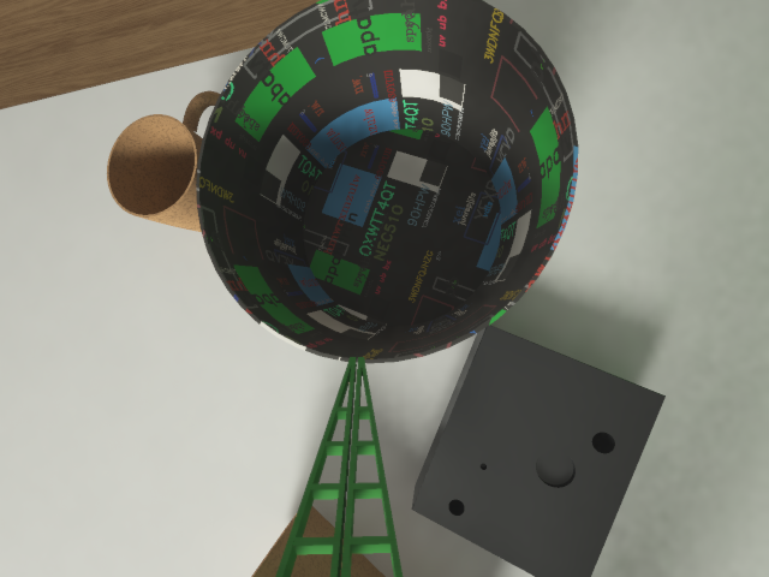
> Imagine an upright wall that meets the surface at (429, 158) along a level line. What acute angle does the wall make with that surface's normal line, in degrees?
0
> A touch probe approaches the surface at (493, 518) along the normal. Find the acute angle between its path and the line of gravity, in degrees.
0
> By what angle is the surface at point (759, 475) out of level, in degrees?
0
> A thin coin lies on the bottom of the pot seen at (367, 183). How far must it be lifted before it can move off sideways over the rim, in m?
0.11
